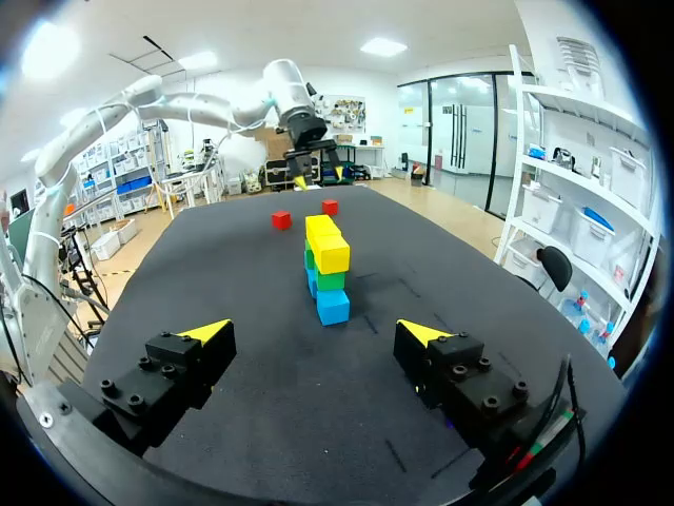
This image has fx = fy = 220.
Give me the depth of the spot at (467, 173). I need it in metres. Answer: The depth is 3.12 m.
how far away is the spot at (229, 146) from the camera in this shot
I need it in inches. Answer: Close to 144 in.
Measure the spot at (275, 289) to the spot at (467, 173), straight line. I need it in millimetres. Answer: Estimated: 4023 mm.
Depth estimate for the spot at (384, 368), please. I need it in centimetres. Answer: I'd say 18 cm.
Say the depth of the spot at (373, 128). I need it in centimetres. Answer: 433 cm from the camera.
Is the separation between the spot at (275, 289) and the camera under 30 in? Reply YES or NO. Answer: YES
